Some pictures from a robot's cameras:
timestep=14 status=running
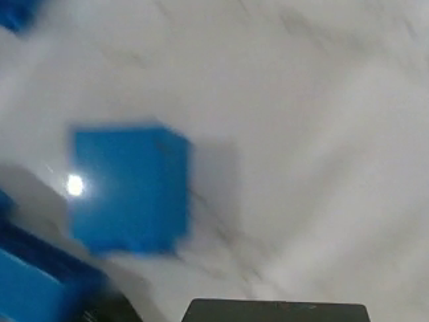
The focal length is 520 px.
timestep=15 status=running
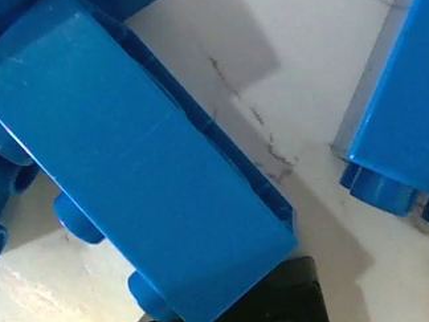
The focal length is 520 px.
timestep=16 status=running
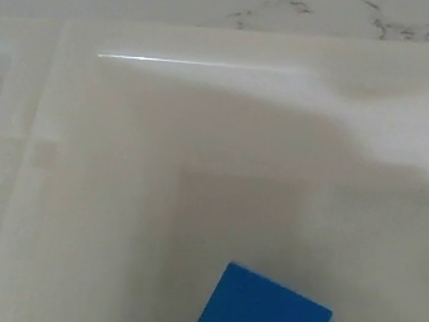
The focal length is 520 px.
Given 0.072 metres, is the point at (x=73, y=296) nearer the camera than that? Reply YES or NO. NO
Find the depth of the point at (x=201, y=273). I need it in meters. Approx. 0.179 metres
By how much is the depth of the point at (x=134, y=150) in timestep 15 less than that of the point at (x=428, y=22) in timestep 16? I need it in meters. 0.127 metres
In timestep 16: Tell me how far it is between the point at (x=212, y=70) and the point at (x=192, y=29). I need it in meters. Approx. 0.010 metres
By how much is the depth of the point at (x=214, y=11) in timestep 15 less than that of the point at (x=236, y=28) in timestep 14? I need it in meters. 0.101 metres
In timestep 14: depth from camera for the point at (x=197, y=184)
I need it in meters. Approx. 0.198 metres
